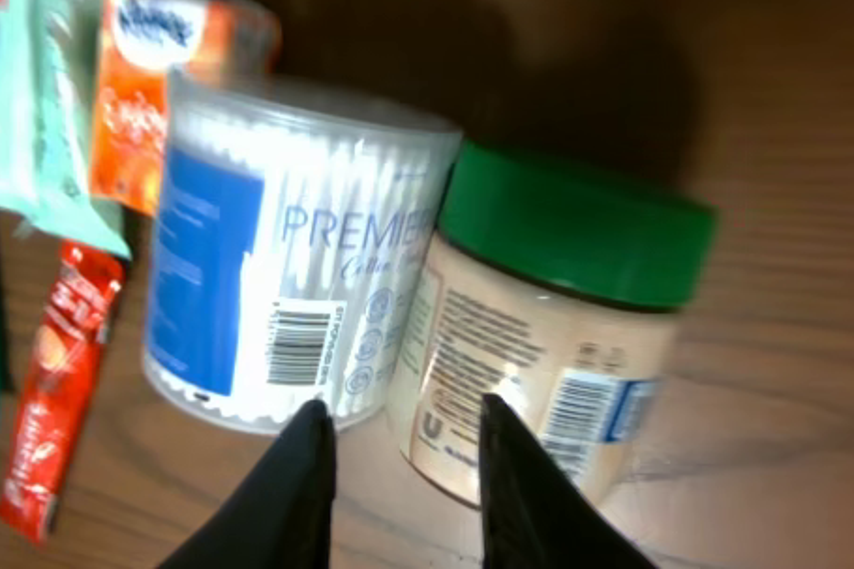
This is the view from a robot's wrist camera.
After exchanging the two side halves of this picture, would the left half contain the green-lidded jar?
Yes.
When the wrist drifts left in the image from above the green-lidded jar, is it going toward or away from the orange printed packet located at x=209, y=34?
Toward.
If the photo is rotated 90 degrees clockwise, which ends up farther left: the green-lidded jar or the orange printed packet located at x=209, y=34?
The green-lidded jar.
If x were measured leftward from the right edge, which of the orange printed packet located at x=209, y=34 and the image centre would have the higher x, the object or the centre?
The object.
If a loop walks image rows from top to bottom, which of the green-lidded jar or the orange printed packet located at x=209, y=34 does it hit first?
The orange printed packet.
